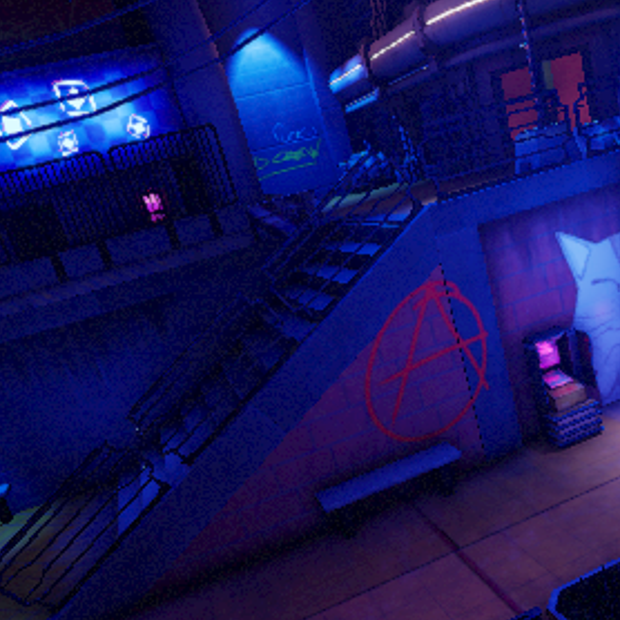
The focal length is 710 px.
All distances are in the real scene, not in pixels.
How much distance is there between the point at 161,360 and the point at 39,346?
2.56 m

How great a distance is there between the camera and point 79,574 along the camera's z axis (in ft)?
42.3

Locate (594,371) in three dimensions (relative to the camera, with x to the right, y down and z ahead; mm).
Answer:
(5089, 1102, 12075)

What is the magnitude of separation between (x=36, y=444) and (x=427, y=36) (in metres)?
14.8

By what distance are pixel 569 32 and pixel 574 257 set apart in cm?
939

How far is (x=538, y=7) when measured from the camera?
18384 mm

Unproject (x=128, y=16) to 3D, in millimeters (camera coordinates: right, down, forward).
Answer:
(-6227, -10300, 28919)

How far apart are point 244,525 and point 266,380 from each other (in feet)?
7.93

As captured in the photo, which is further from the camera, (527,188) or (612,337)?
(612,337)

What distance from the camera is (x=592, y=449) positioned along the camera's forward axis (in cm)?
1171

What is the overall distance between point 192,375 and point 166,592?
22.5ft

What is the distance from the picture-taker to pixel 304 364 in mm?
11496

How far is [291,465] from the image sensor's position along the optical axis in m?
11.7

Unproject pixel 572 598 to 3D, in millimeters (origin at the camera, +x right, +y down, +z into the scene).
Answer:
(2832, 3119, 7034)

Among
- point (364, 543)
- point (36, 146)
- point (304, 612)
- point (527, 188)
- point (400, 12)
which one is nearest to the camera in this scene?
point (304, 612)

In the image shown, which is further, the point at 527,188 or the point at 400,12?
the point at 400,12

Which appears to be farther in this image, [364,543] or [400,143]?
[400,143]

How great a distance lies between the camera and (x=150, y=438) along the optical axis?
1754 cm

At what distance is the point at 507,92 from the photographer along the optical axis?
20.8 metres

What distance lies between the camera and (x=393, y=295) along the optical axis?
11.7 m

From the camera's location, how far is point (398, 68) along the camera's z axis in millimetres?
23866

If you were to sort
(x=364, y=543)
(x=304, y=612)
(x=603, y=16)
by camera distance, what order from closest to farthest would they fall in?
(x=304, y=612), (x=364, y=543), (x=603, y=16)

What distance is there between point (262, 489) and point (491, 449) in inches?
165
